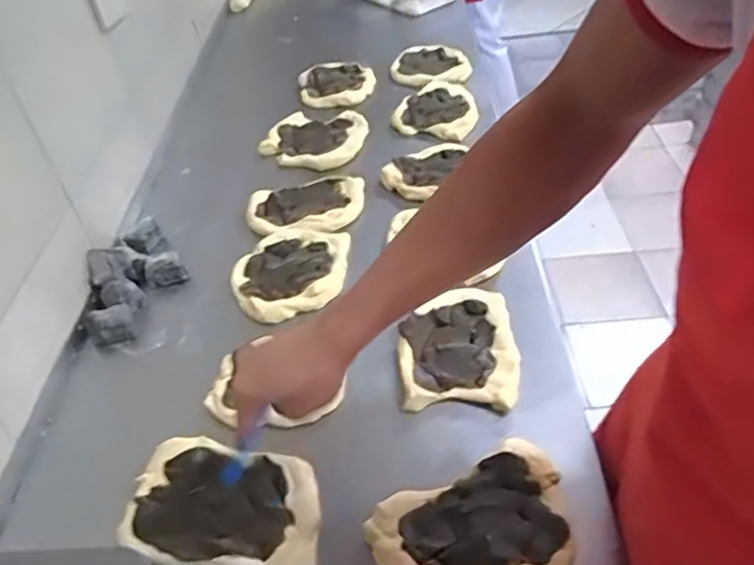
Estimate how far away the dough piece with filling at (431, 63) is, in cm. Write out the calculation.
Edge pixels: (389, 71), (471, 64)
True size ~ 16.7 cm
Apparent size = sqrt((471 - 389)**2 + (71 - 64)**2) = 82 px
Focal length ~ 630 px
Distance from the camera = focal length * true size / apparent size = 630 * 16.7 / 82 = 128.3 cm
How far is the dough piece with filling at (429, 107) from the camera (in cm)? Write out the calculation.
Edge pixels: (391, 115), (479, 115)
True size ~ 16.1 cm
Apparent size = 479 - 391 = 88 px
Distance from the camera = focal length * true size / apparent size = 630 * 16.1 / 88 = 115.3 cm
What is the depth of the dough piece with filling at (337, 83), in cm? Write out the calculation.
Edge pixels: (298, 86), (376, 83)
True size ~ 15.4 cm
Apparent size = sqrt((376 - 298)**2 + (86 - 83)**2) = 78 px
Distance from the camera = focal length * true size / apparent size = 630 * 15.4 / 78 = 124.4 cm
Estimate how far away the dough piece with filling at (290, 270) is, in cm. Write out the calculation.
Edge pixels: (230, 276), (345, 276)
True size ~ 15.9 cm
Apparent size = 345 - 230 = 115 px
Distance from the camera = focal length * true size / apparent size = 630 * 15.9 / 115 = 87.1 cm
